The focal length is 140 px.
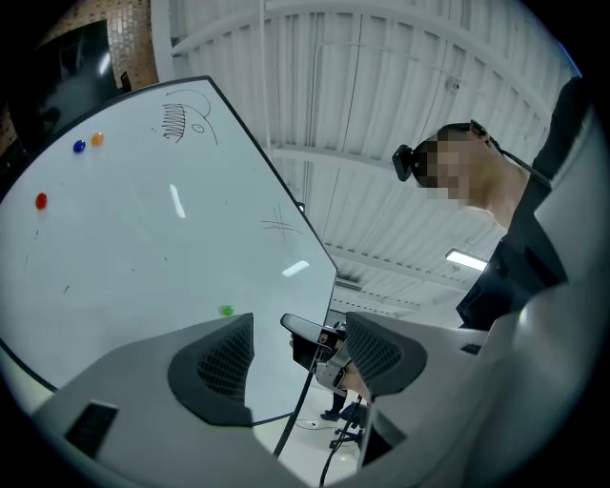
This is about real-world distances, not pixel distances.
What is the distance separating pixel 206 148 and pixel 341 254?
2.641 meters

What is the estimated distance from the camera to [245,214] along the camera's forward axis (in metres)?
0.411

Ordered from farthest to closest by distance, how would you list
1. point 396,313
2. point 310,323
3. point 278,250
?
1. point 396,313
2. point 278,250
3. point 310,323

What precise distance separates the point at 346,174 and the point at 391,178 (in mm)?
519

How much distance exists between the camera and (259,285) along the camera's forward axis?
0.429 m

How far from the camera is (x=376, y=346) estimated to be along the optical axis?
0.195 ft

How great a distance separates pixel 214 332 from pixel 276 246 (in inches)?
17.92

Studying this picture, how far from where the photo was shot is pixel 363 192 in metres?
1.689

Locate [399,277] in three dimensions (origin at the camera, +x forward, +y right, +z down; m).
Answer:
(2.690, 2.038, 0.748)

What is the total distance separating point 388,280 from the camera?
2.905 meters

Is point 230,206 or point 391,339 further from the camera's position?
point 230,206

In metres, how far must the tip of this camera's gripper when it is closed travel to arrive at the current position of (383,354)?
0.064

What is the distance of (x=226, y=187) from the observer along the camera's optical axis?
0.362 metres

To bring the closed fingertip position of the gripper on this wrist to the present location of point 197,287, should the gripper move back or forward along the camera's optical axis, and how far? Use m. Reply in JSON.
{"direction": "forward", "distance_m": 0.170}

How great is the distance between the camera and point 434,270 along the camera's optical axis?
7.420 ft

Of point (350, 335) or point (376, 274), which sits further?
point (376, 274)

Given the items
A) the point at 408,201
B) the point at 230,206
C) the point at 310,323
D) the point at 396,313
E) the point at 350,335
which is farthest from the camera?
the point at 396,313

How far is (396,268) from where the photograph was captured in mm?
2493

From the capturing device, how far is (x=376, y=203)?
173.8 cm

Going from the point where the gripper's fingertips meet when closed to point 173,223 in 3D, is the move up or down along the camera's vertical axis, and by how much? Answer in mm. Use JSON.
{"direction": "up", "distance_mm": 95}

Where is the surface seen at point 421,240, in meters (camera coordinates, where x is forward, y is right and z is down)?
(1.895, 1.850, -0.034)

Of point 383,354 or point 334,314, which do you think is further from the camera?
point 334,314

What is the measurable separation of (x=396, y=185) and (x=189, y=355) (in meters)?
1.945

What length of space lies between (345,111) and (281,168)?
1031 mm

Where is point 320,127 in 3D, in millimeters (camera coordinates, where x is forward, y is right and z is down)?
(1254, 173, -1204)

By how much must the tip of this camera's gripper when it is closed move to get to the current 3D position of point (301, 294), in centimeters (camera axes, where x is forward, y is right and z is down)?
(49.1, -1.8, 17.3)

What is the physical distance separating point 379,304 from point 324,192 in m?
3.614
